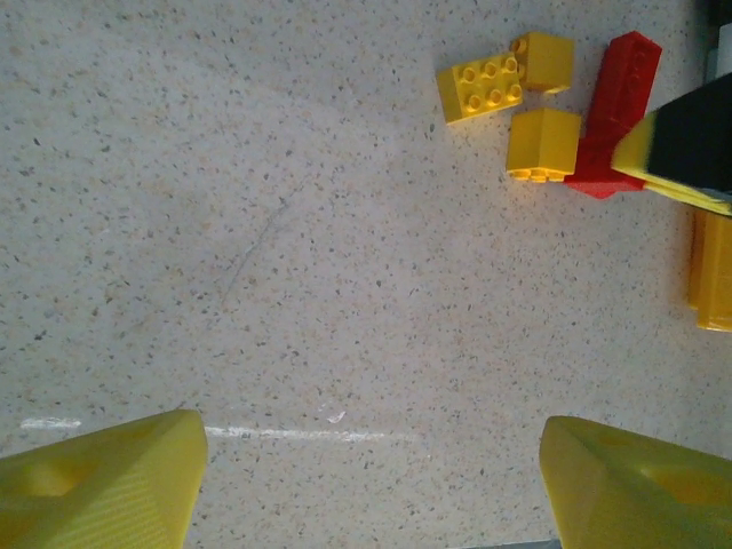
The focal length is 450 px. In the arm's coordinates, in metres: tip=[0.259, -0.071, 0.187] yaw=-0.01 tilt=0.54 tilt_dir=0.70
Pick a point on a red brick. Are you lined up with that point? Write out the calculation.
Red brick: pixel (612, 114)
Where the gripper would land: (244, 298)
Offset right in the picture: about 0.253 m
Offset up in the picture: about 0.118 m
Picture right, in the arm's axes = (cos(yaw), sin(yaw)) = (cos(-0.01), sin(-0.01)) = (1.000, -0.010)
Picture up, in the arm's axes = (-sin(yaw), cos(yaw)) = (0.010, 1.000)
Move = offset right * picture right + offset up * picture up = 0.253 * (1.000, -0.010) + 0.118 * (0.010, 1.000) = (0.254, 0.115) m
Target = tip + move = (0.259, -0.071) + (0.254, 0.115) = (0.513, 0.044) m
Length of the move = sqrt(0.254^2 + 0.115^2) = 0.279 m
Lined up (within 0.02 m)? 0.279 >= 0.02, so no
